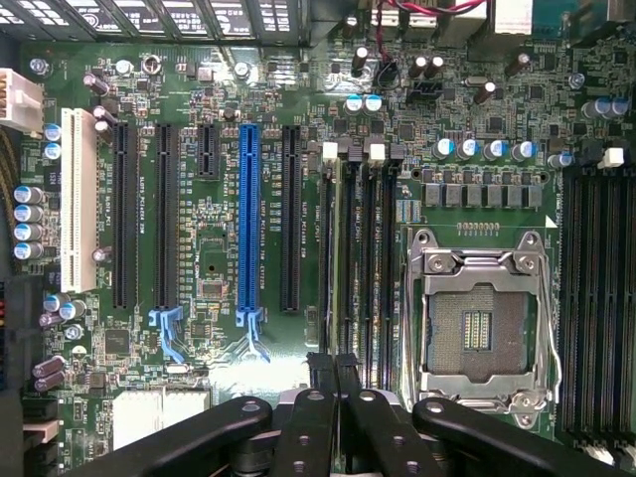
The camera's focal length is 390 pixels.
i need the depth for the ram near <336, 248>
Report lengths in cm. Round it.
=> 20 centimetres
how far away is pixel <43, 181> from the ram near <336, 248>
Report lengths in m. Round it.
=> 0.15 metres
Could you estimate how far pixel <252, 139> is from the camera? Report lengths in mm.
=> 192 millimetres
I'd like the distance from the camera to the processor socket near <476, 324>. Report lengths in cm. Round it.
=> 20 centimetres
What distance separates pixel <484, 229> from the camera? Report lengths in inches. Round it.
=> 8 inches
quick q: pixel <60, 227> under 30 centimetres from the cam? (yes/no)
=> yes
